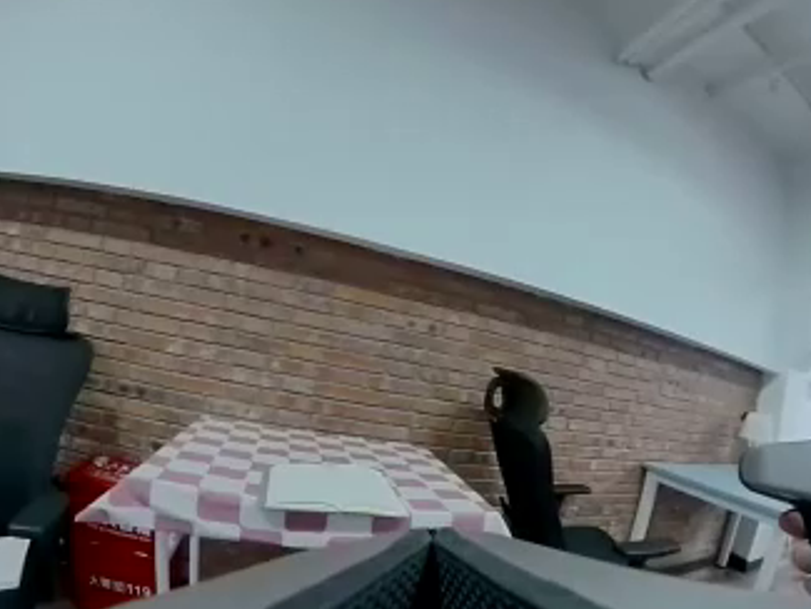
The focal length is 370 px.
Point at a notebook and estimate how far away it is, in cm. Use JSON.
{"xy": [333, 492], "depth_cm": 74.8}
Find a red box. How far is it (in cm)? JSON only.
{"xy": [113, 532], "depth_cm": 88.8}
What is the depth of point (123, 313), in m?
1.073
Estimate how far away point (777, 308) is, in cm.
205.2
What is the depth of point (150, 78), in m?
0.950
